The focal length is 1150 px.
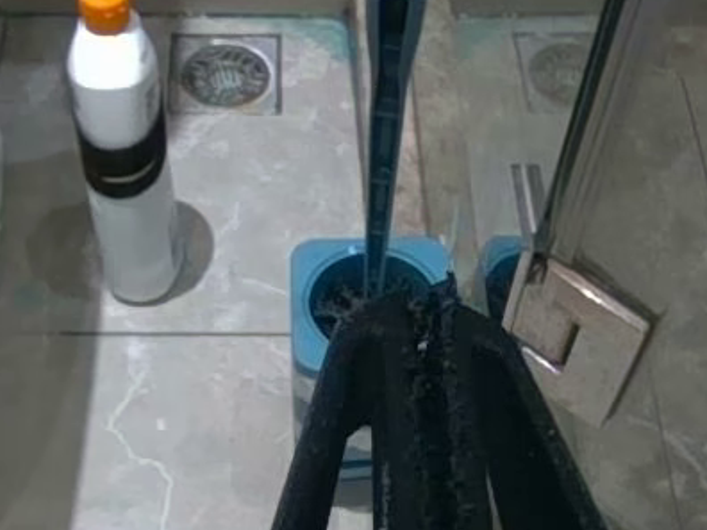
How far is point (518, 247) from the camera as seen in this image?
1.675 ft

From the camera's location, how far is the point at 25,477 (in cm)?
74.9

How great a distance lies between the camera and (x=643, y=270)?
0.458 m

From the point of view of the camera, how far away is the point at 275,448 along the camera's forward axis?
761 mm

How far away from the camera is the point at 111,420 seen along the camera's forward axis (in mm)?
773

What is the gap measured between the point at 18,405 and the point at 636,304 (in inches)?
18.46

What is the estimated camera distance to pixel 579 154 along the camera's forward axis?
17.47 inches

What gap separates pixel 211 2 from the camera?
98.0 centimetres

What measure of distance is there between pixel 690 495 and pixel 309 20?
59.1 centimetres

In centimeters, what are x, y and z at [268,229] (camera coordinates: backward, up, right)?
(-87.0, 2.6, -6.6)

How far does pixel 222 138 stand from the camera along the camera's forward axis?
0.917 metres

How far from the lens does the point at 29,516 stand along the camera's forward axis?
733 millimetres

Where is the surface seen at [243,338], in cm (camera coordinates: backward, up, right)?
(-81.3, -5.3, -8.0)

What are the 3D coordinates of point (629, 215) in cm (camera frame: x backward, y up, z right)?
(-44.7, 1.8, 10.4)
